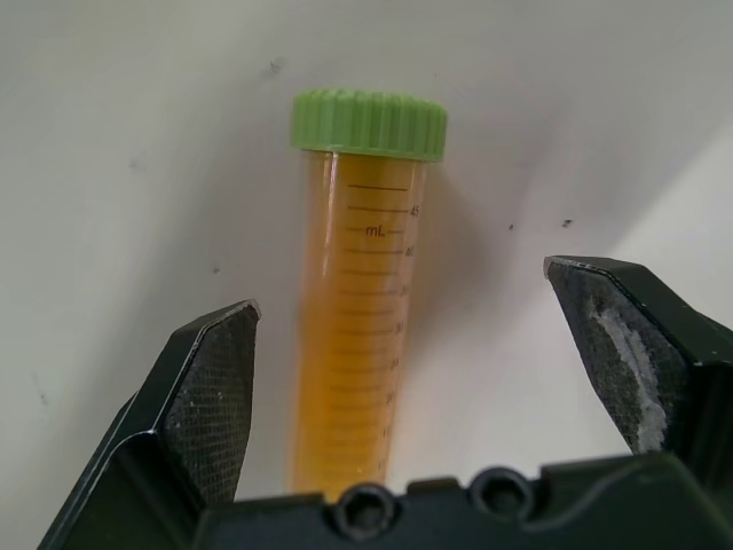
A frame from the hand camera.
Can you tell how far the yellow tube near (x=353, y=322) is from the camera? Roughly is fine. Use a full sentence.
The camera sees the yellow tube near (x=353, y=322) at a depth of 10 cm.
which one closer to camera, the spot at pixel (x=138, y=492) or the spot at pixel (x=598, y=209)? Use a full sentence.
In this photo, of the spot at pixel (x=138, y=492) and the spot at pixel (x=598, y=209), the one closer to the camera is the spot at pixel (x=138, y=492).
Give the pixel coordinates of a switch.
This image doesn't seem to have a switch in it.
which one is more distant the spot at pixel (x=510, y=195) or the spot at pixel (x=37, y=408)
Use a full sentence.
Comparing the spot at pixel (x=37, y=408) and the spot at pixel (x=510, y=195), the more distant object is the spot at pixel (x=37, y=408).
